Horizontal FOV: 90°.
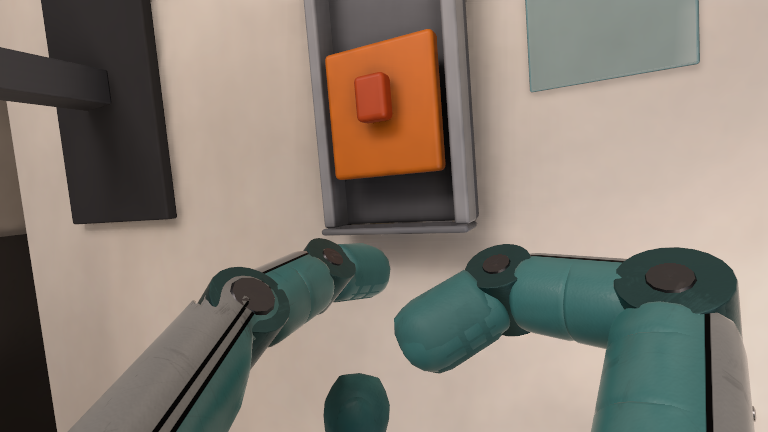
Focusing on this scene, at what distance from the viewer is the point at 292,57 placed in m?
0.27

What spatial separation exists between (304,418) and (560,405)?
18.5 centimetres

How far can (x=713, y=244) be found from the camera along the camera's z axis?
175 mm

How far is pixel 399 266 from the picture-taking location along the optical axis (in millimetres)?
245

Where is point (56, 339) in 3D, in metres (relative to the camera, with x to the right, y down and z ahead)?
(-0.384, 0.145, 0.452)

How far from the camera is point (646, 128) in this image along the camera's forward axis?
0.18 meters

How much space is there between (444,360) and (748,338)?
172mm

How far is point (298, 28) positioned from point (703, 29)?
222 mm

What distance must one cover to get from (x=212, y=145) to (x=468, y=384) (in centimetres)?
25.7

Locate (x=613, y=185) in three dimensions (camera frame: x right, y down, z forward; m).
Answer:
(0.113, -0.015, 0.189)

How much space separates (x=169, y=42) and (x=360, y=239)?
0.765 ft

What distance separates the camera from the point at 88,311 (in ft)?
1.36

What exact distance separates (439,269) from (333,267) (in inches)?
5.22

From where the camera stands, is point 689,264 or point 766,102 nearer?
point 689,264

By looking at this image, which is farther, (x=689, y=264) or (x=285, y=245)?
(x=285, y=245)

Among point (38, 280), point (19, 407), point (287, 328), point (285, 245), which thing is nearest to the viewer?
point (287, 328)

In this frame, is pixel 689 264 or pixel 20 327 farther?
pixel 20 327

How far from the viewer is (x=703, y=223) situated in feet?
0.58

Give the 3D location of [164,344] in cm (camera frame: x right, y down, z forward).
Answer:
(-3.8, 2.2, 6.6)

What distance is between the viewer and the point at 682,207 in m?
0.18

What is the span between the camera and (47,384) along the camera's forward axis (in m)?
1.59

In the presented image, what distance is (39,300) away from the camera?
0.46 m

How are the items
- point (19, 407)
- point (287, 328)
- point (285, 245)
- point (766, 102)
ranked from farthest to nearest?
point (19, 407) > point (285, 245) > point (766, 102) > point (287, 328)
